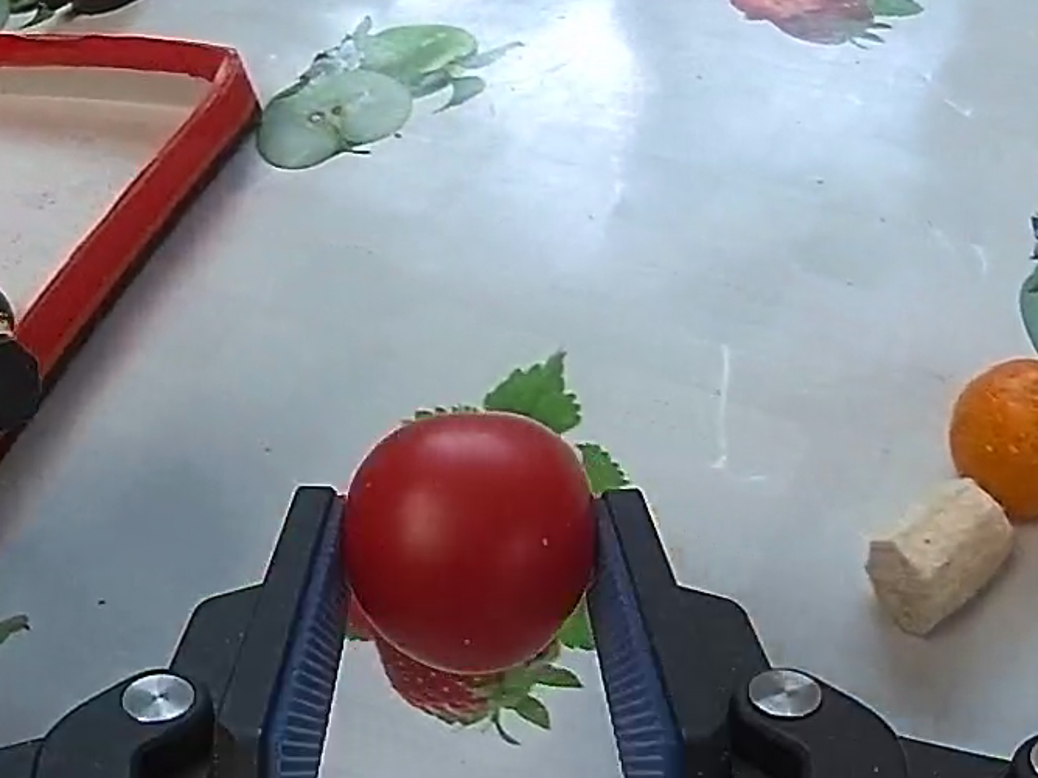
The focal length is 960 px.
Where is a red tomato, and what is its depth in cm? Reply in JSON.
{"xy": [466, 520], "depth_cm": 10.6}
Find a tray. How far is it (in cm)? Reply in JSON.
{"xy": [78, 143], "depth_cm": 36.1}
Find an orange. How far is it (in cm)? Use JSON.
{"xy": [1020, 430], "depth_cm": 17.7}
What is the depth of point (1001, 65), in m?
0.296
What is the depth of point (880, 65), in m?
0.307
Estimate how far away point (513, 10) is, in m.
0.370
